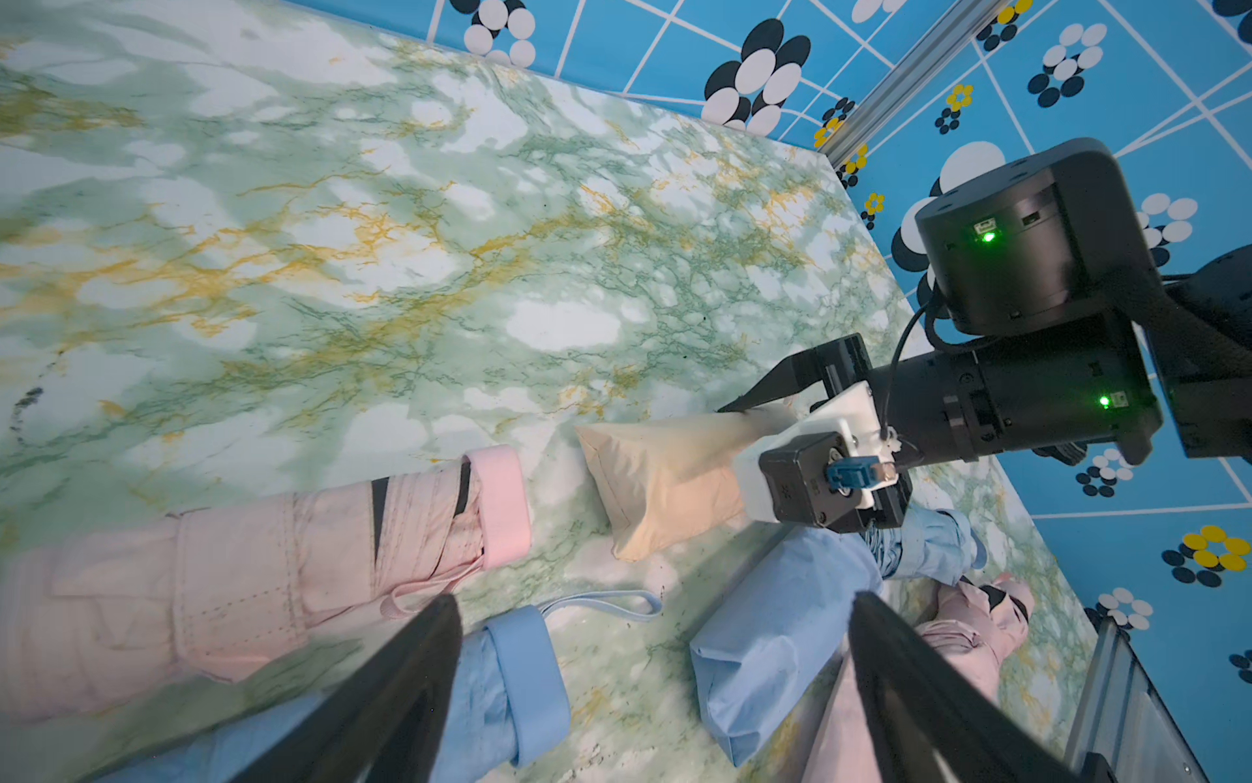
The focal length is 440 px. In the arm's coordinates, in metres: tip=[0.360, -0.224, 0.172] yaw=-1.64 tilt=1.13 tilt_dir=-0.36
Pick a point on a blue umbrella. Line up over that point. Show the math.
Blue umbrella: pixel (515, 678)
Where the gripper would land: (488, 644)
Error right in the picture ≈ 0.012 m
Error up in the picture ≈ -0.012 m
Picture right, in the arm's axes = (cos(yaw), sin(yaw)) = (cos(-1.64), sin(-1.64)) = (-0.069, -0.998)
Picture up, in the arm's axes = (-sin(yaw), cos(yaw)) = (0.998, -0.069)
Move = error right * picture right + error up * picture up = 0.012 * (-0.069, -0.998) + (-0.012) * (0.998, -0.069) = (-0.013, -0.011) m
Goal = tip + move = (0.360, -0.224) + (-0.013, -0.011) = (0.347, -0.235) m
Length of the move = sqrt((-0.013)^2 + (-0.011)^2) = 0.017 m
Already lined up (within 0.02 m)? 0.017 < 0.02, so yes
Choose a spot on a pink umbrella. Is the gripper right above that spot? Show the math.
Pink umbrella: pixel (305, 541)
Where the gripper would land: (488, 644)
Error right in the picture ≈ -0.077 m
Error up in the picture ≈ 0.029 m
Picture right, in the arm's axes = (cos(yaw), sin(yaw)) = (cos(-1.64), sin(-1.64)) = (-0.069, -0.998)
Picture up, in the arm's axes = (-sin(yaw), cos(yaw)) = (0.998, -0.069)
Move = error right * picture right + error up * picture up = -0.077 * (-0.069, -0.998) + 0.029 * (0.998, -0.069) = (0.034, 0.075) m
Goal = tip + move = (0.360, -0.224) + (0.034, 0.075) = (0.394, -0.149) m
Length of the move = sqrt(0.034^2 + 0.075^2) = 0.082 m
Lined up (within 0.02 m)? 0.082 >= 0.02, so no
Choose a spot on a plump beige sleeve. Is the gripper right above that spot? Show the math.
Plump beige sleeve: pixel (662, 474)
Where the gripper would land: (488, 644)
Error right in the picture ≈ 0.074 m
Error up in the picture ≈ 0.077 m
Picture right, in the arm's axes = (cos(yaw), sin(yaw)) = (cos(-1.64), sin(-1.64)) = (-0.069, -0.998)
Picture up, in the arm's axes = (-sin(yaw), cos(yaw)) = (0.998, -0.069)
Move = error right * picture right + error up * picture up = 0.074 * (-0.069, -0.998) + 0.077 * (0.998, -0.069) = (0.072, -0.079) m
Goal = tip + move = (0.360, -0.224) + (0.072, -0.079) = (0.432, -0.303) m
Length of the move = sqrt(0.072^2 + (-0.079)^2) = 0.107 m
Lined up (within 0.02 m)? 0.107 >= 0.02, so no
